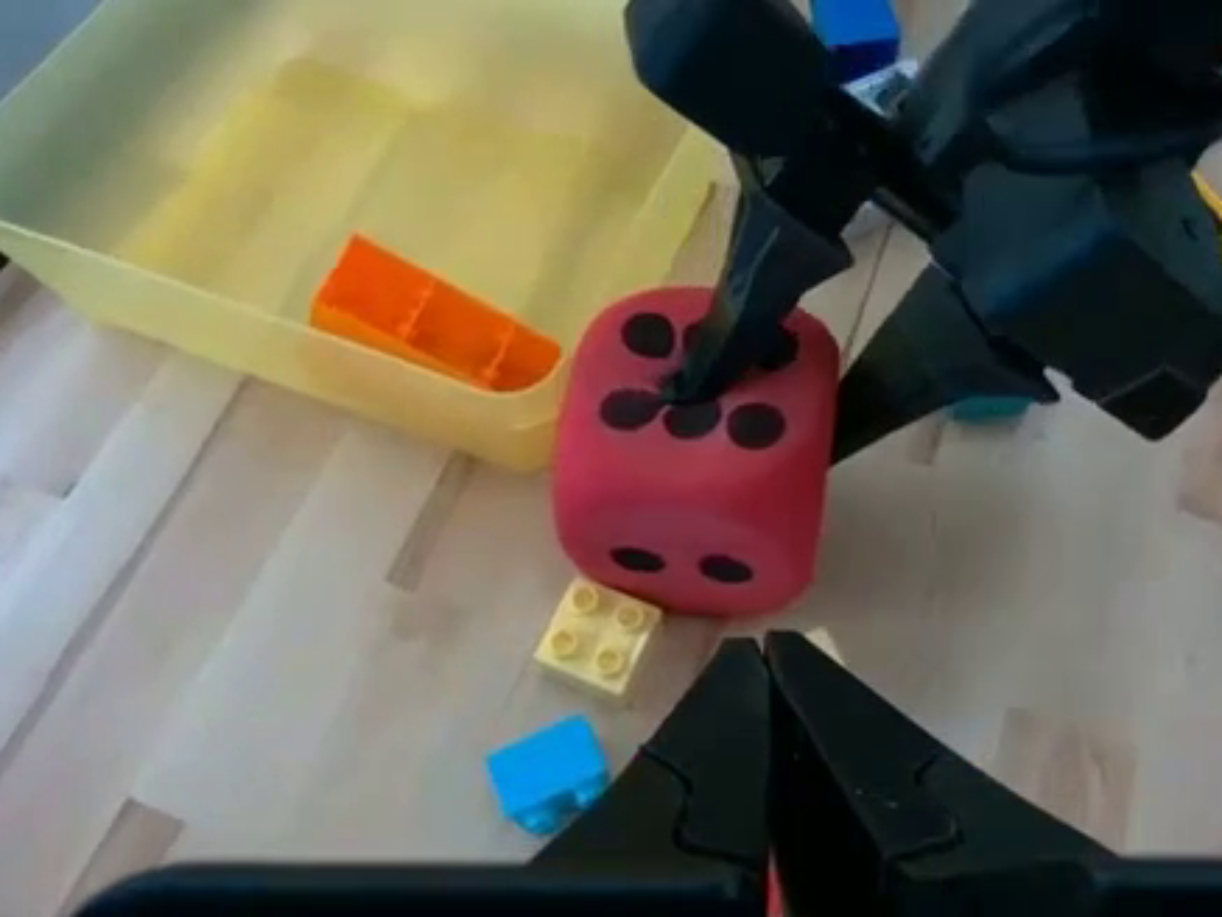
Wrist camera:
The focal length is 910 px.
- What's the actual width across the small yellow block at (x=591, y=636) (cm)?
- Approx. 3.3cm
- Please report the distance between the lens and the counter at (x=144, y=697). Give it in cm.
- Approx. 30.9cm
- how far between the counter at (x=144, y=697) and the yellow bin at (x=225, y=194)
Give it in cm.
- Approx. 23.2cm
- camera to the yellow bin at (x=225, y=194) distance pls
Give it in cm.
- Approx. 40.8cm
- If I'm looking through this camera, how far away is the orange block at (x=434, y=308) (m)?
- Approx. 0.318m
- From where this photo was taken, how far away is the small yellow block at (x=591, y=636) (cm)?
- Approx. 29.6cm
